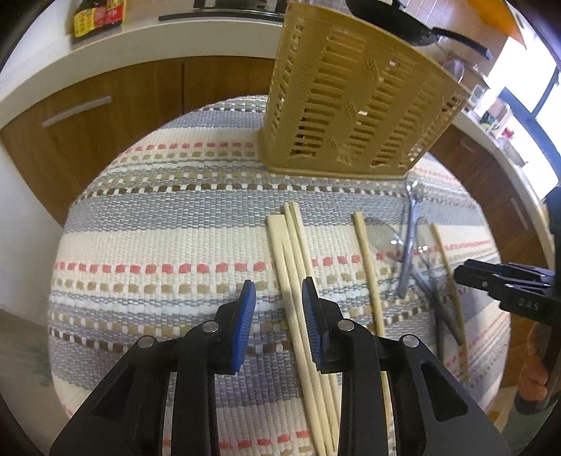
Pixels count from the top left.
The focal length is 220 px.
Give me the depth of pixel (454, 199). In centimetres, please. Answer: 25.9
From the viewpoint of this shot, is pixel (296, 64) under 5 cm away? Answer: no
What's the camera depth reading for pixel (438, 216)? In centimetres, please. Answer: 22.5
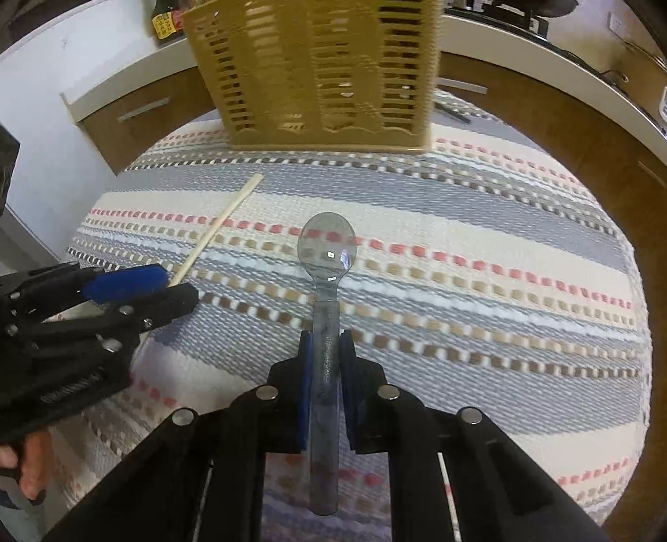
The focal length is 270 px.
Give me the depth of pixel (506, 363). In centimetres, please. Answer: 11.8
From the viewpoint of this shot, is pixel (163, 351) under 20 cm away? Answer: yes
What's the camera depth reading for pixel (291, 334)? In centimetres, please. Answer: 13.9
